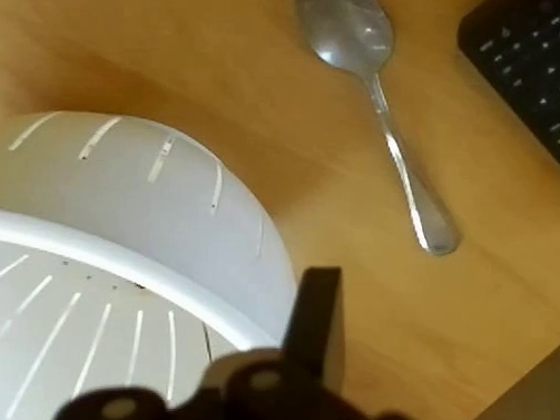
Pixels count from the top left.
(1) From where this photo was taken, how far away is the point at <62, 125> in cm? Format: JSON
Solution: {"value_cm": 36.8}
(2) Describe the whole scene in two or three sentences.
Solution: A light brown wooden surface holds a white slotted bowl like a colander, a metal spoon and part of a black device with buttons or keys. The dark gripper reaches in from the bottom edge of the picture.
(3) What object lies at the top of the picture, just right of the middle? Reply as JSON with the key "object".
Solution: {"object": "spoon"}
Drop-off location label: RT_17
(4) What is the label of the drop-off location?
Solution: The drop-off location label is RT_17.
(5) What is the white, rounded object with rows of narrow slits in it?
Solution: It is a colander.
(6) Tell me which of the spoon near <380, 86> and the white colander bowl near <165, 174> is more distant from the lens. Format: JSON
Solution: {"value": "spoon"}
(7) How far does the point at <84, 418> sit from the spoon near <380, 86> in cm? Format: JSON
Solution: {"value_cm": 32.4}
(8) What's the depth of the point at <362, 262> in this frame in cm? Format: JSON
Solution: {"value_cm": 50.2}
